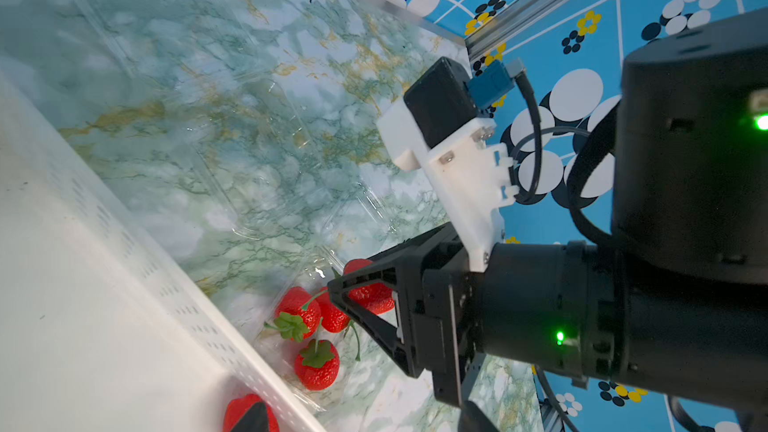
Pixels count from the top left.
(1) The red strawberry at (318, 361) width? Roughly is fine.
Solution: 4 centimeters
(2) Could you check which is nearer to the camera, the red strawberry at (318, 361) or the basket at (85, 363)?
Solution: The basket
